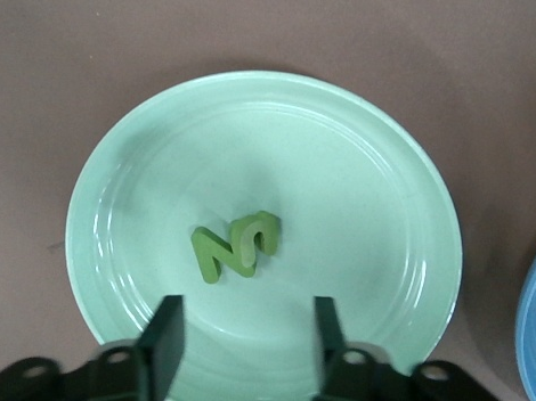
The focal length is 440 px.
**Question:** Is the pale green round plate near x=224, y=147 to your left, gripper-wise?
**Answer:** yes

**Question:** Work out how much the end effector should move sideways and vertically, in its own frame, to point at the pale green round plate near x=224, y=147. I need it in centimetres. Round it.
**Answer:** left: 2 centimetres, then up: 7 centimetres

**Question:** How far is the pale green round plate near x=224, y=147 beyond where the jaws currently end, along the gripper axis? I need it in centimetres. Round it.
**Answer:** around 6 centimetres

